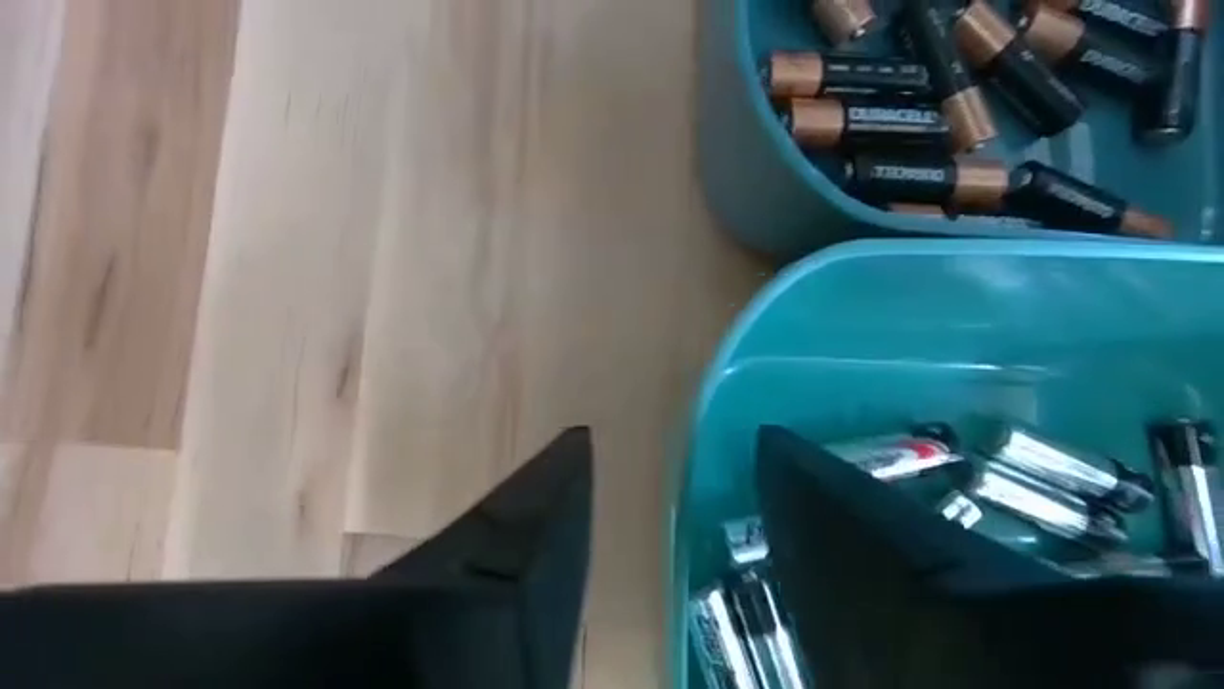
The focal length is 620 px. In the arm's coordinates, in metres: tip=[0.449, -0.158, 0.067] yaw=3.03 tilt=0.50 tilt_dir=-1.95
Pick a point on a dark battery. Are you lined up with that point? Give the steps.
Dark battery: at (1056, 200)
Spot straight below the gripper: (625, 437)
Gap right in the picture ≈ 0.124 m
Gap up in the picture ≈ 0.068 m
Picture right, in the arm's axes = (cos(yaw), sin(yaw)) = (cos(3.03), sin(3.03)) = (-0.994, 0.111)
Picture up, in the arm's axes = (-sin(yaw), cos(yaw)) = (-0.111, -0.994)
Move = gap right · picture right + gap up · picture up = 0.124 · (-0.994, 0.111) + 0.068 · (-0.111, -0.994) = (-0.131, -0.054) m
Goal = tip + move = (0.449, -0.158) + (-0.131, -0.054) = (0.318, -0.212) m
Length of the move = √((-0.131)² + (-0.054)²) = 0.142 m
Lined up (within 0.02 m)? 0.142 ≥ 0.02, so no
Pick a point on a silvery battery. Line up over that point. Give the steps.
Silvery battery: at (1005, 487)
Spot straight below the gripper: (625, 437)
Gap right in the picture ≈ 0.110 m
Gap up in the picture ≈ -0.015 m
Picture right, in the arm's axes = (cos(yaw), sin(yaw)) = (cos(3.03), sin(3.03)) = (-0.994, 0.111)
Picture up, in the arm's axes = (-sin(yaw), cos(yaw)) = (-0.111, -0.994)
Move = gap right · picture right + gap up · picture up = 0.110 · (-0.994, 0.111) + (-0.015) · (-0.111, -0.994) = (-0.108, 0.027) m
Goal = tip + move = (0.449, -0.158) + (-0.108, 0.027) = (0.341, -0.131) m
Length of the move = √((-0.108)² + 0.027²) = 0.111 m
Lined up to begin with (within 0.02 m)? 0.111 ≥ 0.02, so no
